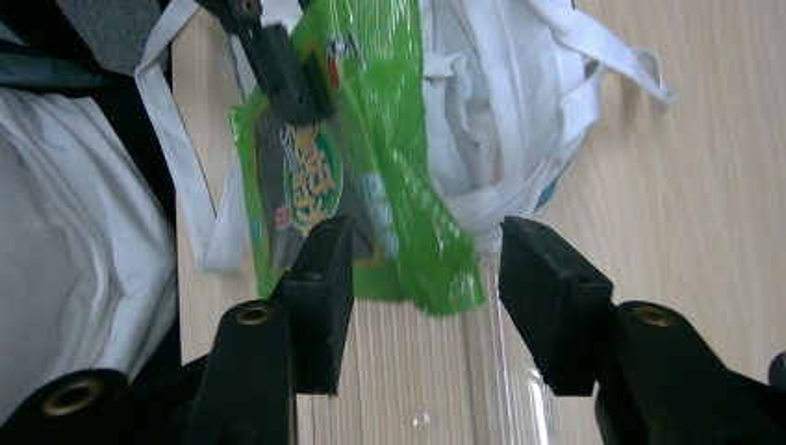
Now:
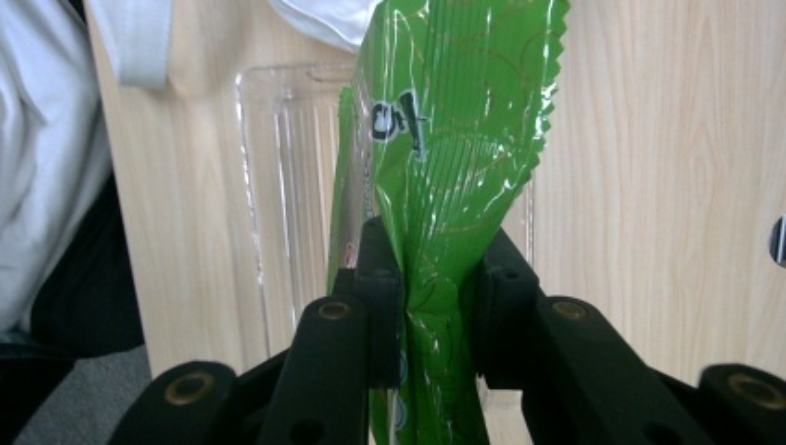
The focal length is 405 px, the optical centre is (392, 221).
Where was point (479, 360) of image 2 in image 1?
on the gripper
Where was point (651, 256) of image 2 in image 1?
hidden
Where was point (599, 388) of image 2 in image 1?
on the gripper
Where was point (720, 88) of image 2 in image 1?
[688, 247]
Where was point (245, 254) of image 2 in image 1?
hidden
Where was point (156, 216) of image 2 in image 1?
hidden
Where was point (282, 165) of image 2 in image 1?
hidden
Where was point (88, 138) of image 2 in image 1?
[156, 305]
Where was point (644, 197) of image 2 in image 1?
hidden
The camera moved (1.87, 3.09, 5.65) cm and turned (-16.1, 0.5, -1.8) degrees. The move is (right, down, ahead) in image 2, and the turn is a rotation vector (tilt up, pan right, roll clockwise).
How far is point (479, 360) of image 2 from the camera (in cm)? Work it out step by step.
Same point in image 1: it moves with the camera, so can't triangulate
Depth: about 8.0 cm
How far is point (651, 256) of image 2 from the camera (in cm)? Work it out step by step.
Same point in image 1: hidden, so can't triangulate
Depth: about 31.5 cm
